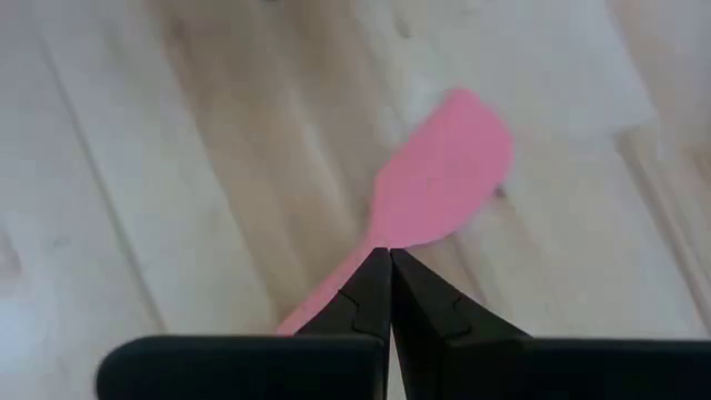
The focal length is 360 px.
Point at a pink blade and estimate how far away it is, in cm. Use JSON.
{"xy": [442, 173], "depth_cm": 14.7}
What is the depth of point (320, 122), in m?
0.147
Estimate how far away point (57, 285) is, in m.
0.146
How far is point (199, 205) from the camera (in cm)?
14.7
